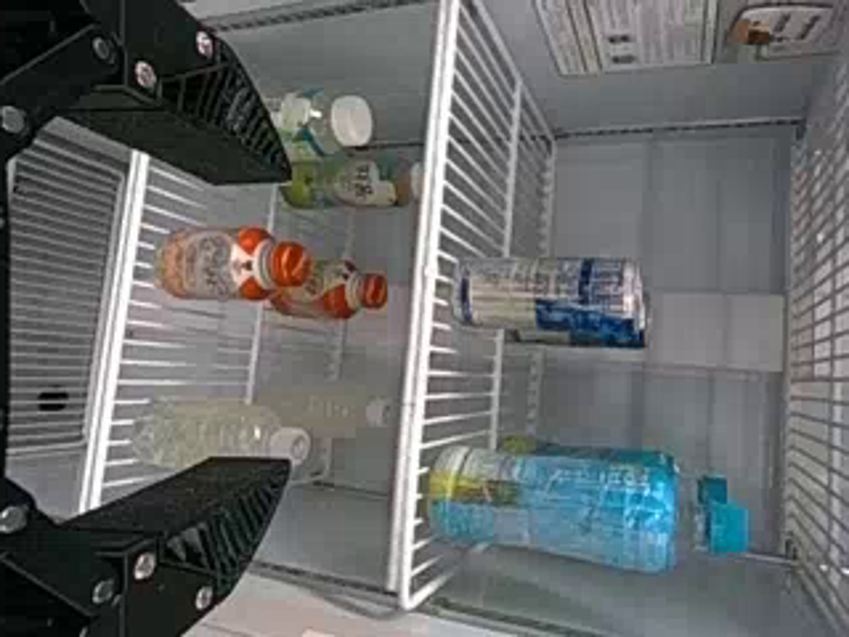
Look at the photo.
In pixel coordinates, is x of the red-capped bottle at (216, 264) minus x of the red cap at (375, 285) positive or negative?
negative
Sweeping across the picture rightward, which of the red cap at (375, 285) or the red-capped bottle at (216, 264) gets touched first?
the red-capped bottle
